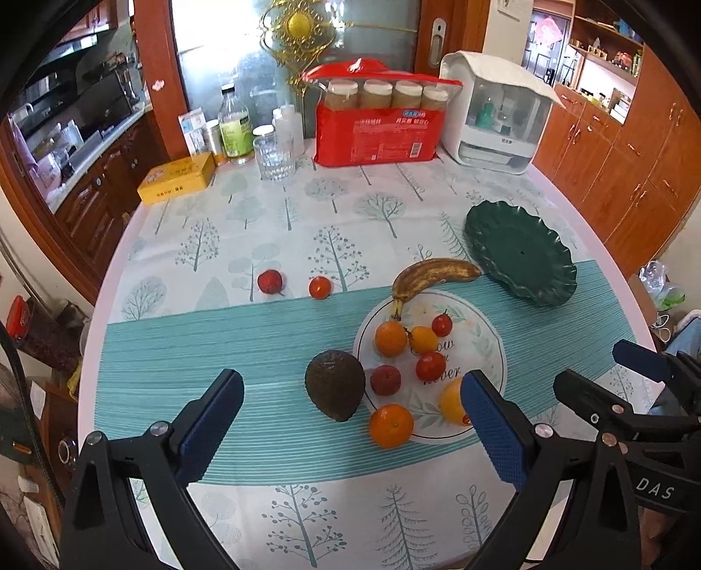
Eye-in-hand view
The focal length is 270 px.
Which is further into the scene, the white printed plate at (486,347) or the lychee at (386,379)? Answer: The white printed plate.
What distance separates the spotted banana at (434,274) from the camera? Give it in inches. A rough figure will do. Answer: 14 inches.
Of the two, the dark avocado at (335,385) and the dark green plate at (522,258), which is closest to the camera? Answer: The dark avocado.
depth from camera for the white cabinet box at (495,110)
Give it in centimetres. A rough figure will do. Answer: 45 centimetres.
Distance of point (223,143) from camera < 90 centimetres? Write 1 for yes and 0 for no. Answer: 1
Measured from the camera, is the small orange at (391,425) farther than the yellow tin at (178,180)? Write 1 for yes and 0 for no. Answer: 0
